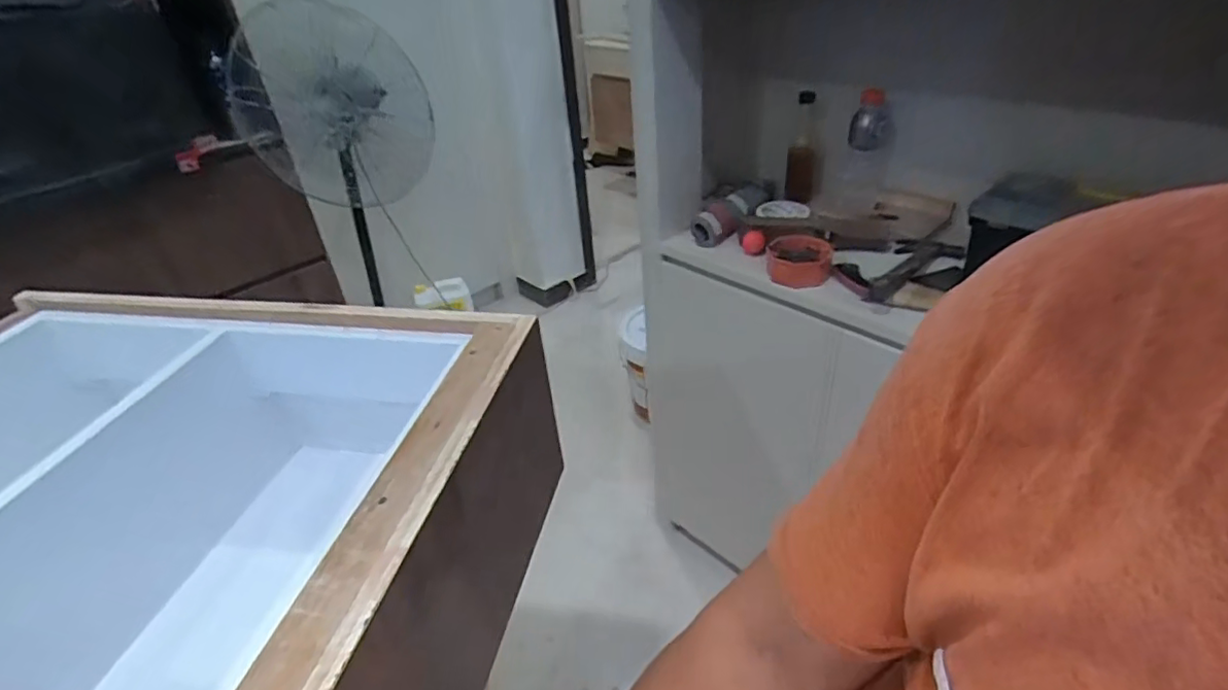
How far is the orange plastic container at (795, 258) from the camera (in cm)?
99.7
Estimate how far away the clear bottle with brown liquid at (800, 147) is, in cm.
118.8
